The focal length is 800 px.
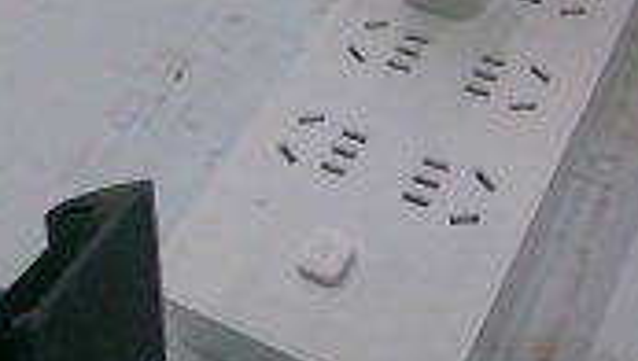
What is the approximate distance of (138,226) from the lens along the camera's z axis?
0.330 feet

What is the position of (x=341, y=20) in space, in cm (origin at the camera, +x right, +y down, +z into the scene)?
(0.7, -5.1, 25.6)

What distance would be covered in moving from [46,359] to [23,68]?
0.253m

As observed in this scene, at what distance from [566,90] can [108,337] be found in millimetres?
173

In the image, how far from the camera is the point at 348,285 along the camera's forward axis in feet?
0.641

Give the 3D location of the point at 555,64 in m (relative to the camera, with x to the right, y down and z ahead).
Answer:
(0.070, -0.034, 0.234)

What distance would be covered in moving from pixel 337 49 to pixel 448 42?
0.034 m

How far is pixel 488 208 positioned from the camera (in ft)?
0.675

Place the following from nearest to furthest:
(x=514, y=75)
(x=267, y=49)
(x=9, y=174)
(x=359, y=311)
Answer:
(x=359, y=311)
(x=514, y=75)
(x=9, y=174)
(x=267, y=49)

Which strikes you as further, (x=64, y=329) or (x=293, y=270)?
(x=293, y=270)

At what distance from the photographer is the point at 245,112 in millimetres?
278

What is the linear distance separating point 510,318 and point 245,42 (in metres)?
0.146

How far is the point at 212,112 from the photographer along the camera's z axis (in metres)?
0.280

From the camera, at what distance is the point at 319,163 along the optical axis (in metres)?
0.221

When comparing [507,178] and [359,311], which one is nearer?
[359,311]

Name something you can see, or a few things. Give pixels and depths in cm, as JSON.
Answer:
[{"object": "switch button", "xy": [322, 263], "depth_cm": 19.8}]

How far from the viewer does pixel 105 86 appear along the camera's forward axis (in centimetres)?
29.4

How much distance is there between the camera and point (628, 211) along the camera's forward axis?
23.3 centimetres
